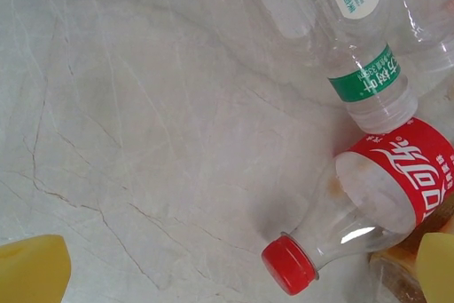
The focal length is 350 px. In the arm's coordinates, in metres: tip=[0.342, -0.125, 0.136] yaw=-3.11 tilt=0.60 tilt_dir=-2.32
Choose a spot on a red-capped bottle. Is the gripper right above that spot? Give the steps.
Red-capped bottle: pixel (378, 191)
Going straight down, the gripper lands at: (151, 176)
Gap right in the picture ≈ 0.114 m
Gap up in the picture ≈ -0.010 m
Picture right, in the arm's axes = (cos(yaw), sin(yaw)) = (cos(-3.11), sin(-3.11)) = (-1.000, -0.032)
Picture up, in the arm's axes = (-sin(yaw), cos(yaw)) = (0.032, -1.000)
Move = gap right × picture right + gap up × picture up = 0.114 × (-1.000, -0.032) + (-0.010) × (0.032, -1.000) = (-0.114, 0.006) m
New position = tip + move = (0.342, -0.125) + (-0.114, 0.006) = (0.228, -0.119) m
Distance to move = √((-0.114)² + 0.006²) = 0.114 m
Lined up (within 0.02 m)? 0.114 ≥ 0.02, so no
